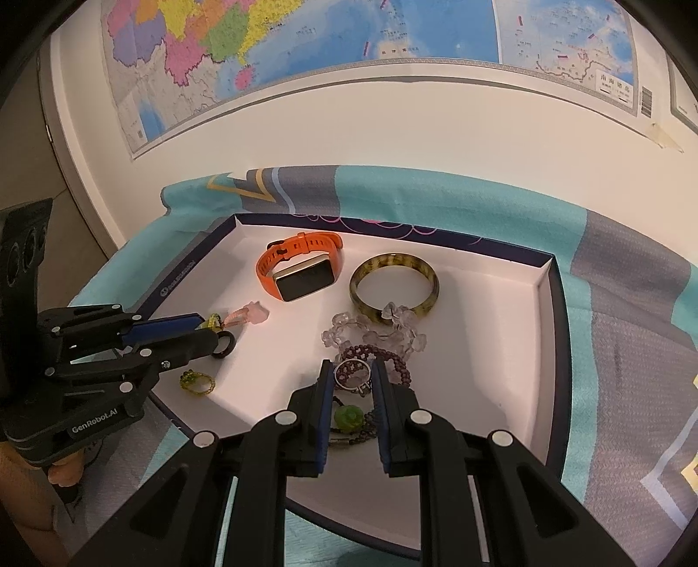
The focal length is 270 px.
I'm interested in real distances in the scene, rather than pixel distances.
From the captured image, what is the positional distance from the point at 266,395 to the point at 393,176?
0.219 meters

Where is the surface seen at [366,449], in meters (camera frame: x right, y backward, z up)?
(0.008, -0.120, -0.074)

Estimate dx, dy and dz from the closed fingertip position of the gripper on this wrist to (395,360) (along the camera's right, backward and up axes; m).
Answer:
(0.022, -0.006, 0.006)

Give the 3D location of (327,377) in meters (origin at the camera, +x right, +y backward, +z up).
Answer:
(-0.009, -0.103, -0.030)

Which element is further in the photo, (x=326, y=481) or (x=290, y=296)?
(x=290, y=296)

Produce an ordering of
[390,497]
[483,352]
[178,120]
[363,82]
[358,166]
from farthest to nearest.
1. [178,120]
2. [358,166]
3. [363,82]
4. [483,352]
5. [390,497]

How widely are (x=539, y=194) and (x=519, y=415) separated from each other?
0.624ft

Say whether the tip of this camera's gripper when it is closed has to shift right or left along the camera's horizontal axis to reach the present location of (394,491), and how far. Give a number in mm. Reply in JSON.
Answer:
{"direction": "right", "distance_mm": 20}

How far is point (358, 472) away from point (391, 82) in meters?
0.290

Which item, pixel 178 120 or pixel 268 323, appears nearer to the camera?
pixel 268 323

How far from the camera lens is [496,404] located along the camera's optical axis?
121 millimetres

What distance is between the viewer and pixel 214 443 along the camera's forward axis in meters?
0.063

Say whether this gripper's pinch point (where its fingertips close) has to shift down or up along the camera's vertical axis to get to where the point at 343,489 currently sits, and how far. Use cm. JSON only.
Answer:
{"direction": "down", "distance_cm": 5.4}

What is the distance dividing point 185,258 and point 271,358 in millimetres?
142

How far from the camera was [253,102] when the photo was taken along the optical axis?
244 mm

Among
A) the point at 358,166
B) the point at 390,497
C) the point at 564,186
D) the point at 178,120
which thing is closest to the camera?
the point at 390,497

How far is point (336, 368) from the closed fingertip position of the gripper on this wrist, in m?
0.014

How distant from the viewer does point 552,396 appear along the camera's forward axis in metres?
0.103

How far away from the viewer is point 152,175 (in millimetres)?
455

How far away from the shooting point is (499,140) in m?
0.174

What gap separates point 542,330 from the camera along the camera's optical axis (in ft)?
0.461

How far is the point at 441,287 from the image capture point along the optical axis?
0.590 ft

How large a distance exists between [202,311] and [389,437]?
19.4cm

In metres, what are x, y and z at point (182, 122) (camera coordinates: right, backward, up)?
(-0.281, -0.305, 0.300)

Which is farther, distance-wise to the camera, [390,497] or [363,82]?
[363,82]

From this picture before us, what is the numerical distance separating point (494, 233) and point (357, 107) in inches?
7.02

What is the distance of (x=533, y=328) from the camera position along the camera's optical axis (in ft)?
0.477
